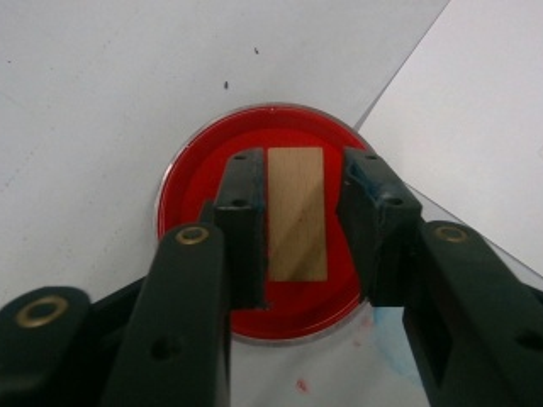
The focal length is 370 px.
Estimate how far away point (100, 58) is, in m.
0.144
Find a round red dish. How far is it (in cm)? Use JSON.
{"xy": [309, 306], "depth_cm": 11.7}
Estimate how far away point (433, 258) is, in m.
0.069
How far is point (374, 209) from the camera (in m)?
0.081
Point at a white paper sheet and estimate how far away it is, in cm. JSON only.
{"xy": [521, 63], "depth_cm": 14.1}
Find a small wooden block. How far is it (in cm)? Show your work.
Location: (297, 209)
Endpoints: (297, 148), (297, 280)
Size in pixels = 280 - 148 = 132 px
True size: about 3.7 cm
Depth = focal length * true size / size in pixels = 370 * 3.7 / 132 = 10.4 cm
